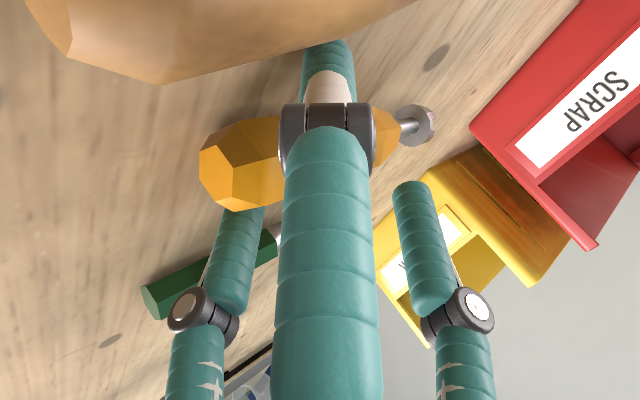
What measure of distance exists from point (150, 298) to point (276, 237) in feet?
0.203

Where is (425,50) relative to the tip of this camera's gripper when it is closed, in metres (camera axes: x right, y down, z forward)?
(0.040, -0.053, 0.035)

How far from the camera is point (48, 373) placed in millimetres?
179

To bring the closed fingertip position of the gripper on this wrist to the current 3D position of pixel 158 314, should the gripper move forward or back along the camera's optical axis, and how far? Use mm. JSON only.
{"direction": "forward", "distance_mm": 31}

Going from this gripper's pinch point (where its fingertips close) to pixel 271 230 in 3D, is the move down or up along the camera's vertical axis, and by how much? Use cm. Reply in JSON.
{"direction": "down", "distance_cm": 2.2}

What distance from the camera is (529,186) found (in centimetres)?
30.7

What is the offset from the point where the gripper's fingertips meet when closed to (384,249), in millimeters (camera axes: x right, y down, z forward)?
(63, 58, 291)

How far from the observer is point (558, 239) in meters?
0.373

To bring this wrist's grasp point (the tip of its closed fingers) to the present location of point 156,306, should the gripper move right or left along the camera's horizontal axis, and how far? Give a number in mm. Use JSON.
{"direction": "left", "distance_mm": 66}

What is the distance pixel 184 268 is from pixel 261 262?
3.6 centimetres

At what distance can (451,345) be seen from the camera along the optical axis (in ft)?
0.348

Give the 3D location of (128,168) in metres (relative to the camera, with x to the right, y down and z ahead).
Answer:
(-0.049, -0.008, 0.107)

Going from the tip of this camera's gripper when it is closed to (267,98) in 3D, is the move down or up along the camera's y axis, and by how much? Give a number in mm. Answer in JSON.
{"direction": "up", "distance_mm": 23}

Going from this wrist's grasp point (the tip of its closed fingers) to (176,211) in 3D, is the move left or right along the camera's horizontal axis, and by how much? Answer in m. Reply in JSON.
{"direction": "left", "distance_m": 0.051}

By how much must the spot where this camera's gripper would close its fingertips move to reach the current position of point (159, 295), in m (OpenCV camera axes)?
(-0.065, 0.045, 0.030)

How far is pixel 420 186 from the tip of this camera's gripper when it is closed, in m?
0.034

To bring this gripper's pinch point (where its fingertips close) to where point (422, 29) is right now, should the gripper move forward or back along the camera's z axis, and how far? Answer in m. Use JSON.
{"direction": "forward", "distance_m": 0.019}

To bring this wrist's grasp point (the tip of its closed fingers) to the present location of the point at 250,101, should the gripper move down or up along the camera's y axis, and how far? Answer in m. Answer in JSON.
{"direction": "up", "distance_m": 0.021}

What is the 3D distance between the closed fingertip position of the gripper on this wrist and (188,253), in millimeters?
77
